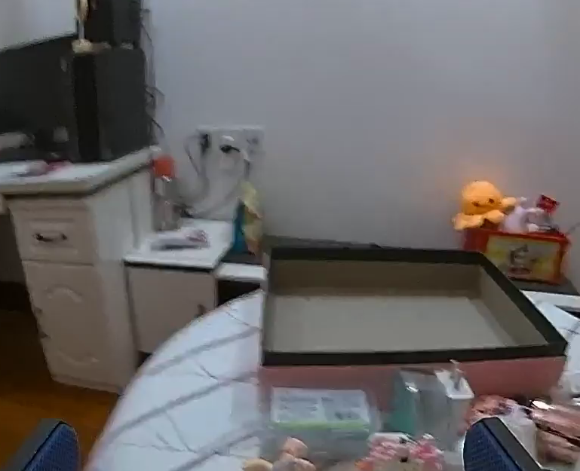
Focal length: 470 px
<question>From the camera, how far is point (x=454, y=211), in metres? Just the number.</question>
<answer>1.54</answer>
<question>What's the spatial distance between point (x=38, y=64) and point (x=510, y=16), in metres? Just the number.</question>
<answer>1.65</answer>
<question>For this image, determine the depth of point (x=510, y=16). (in metres) Just the number.</question>
<answer>1.31</answer>
<question>What's the distance to point (x=38, y=64) from the camera position, in metres? Just the number.</question>
<answer>1.45</answer>
<question>Measure the straight-line distance from point (x=447, y=386) to point (x=454, y=211). (in metres) Just the number.</question>
<answer>1.31</answer>
<question>Distance, point (x=259, y=162) to point (x=263, y=23), in metres? Just the number.</question>
<answer>0.49</answer>
<question>Tell me how far into the scene point (x=289, y=215) sits, measured from the camera. (in metres) Just the number.</question>
<answer>1.64</answer>
